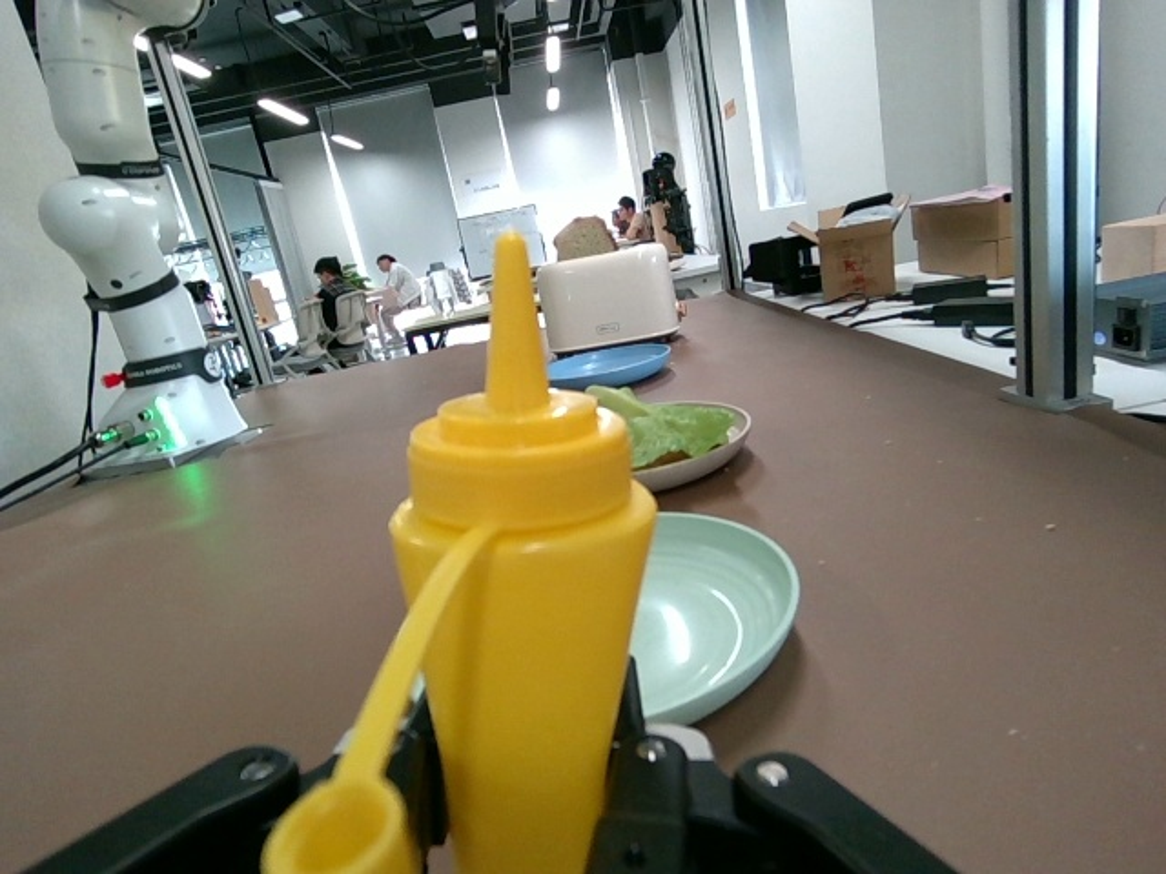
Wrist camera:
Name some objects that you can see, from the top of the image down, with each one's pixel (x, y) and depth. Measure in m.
cardboard box: [992, 219]; 1.203 m
cardboard box: [853, 257]; 1.281 m
cardboard box: [990, 259]; 1.226 m
white toaster: [625, 295]; 1.169 m
blue plate: [618, 366]; 0.944 m
green lettuce leaf: [656, 430]; 0.547 m
white plate: [682, 472]; 0.524 m
light green plate: [718, 601]; 0.357 m

